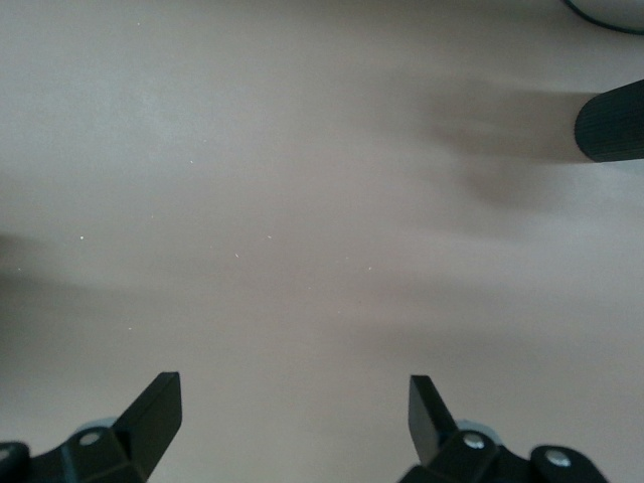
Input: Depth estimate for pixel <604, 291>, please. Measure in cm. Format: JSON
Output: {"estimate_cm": 58.2}
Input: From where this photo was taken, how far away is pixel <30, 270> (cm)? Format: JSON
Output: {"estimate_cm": 55.5}
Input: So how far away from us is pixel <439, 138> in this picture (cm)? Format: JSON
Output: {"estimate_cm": 54.3}
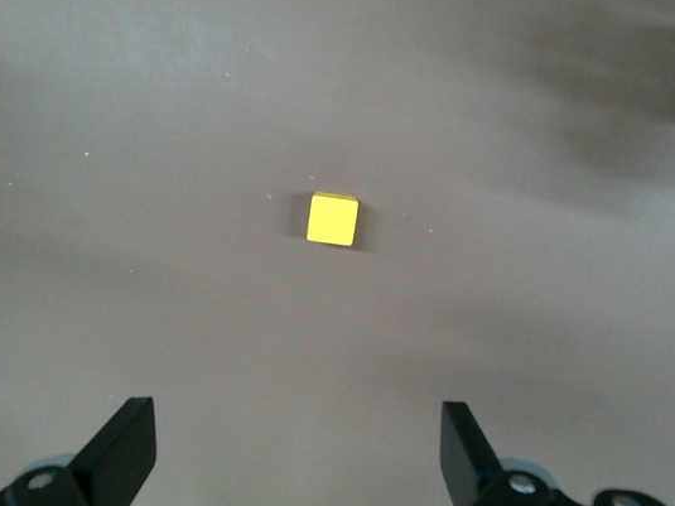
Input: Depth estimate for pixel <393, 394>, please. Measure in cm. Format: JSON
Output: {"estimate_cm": 61.5}
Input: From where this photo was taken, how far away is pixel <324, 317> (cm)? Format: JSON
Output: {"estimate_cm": 59.8}
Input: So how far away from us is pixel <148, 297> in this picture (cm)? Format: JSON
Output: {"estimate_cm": 60.0}
